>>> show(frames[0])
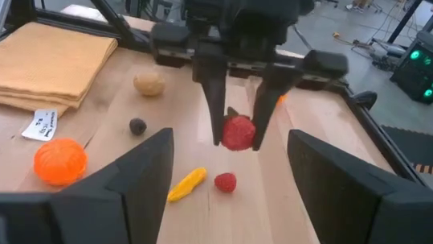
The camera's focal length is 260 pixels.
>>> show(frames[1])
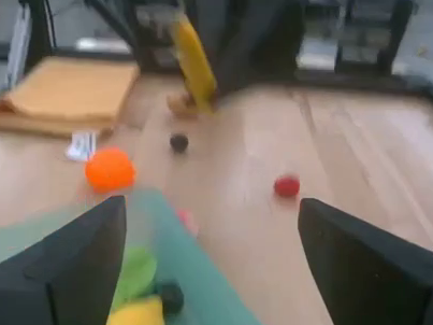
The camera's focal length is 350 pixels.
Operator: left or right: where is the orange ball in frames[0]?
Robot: left
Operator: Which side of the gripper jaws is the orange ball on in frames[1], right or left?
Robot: left
